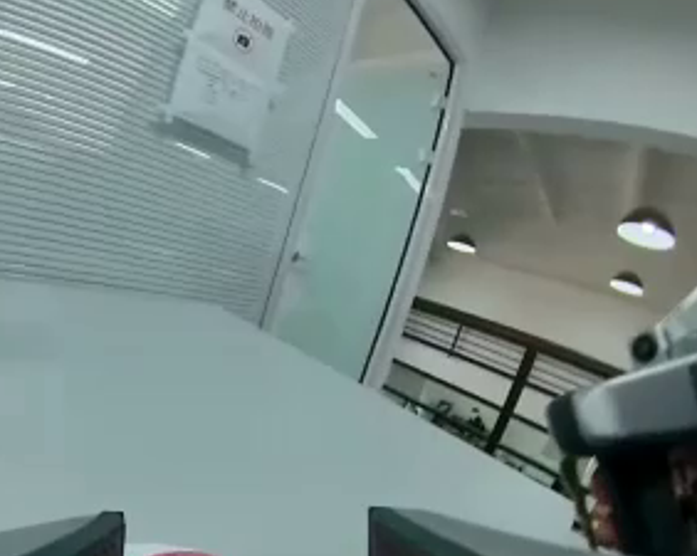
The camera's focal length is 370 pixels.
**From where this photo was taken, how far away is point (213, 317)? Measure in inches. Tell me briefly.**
In camera coordinates, point (213, 317) has a depth of 38.1 inches.

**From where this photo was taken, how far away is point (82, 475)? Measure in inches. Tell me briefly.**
In camera coordinates, point (82, 475) has a depth of 8.4 inches.

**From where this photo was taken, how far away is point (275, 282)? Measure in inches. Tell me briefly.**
In camera coordinates, point (275, 282) has a depth of 53.3 inches.

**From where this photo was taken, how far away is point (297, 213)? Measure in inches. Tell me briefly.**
In camera coordinates, point (297, 213) has a depth of 53.7 inches.

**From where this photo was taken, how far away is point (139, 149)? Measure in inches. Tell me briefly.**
In camera coordinates, point (139, 149) has a depth of 33.9 inches.

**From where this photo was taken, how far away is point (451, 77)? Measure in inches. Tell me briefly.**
In camera coordinates, point (451, 77) has a depth of 85.5 inches.

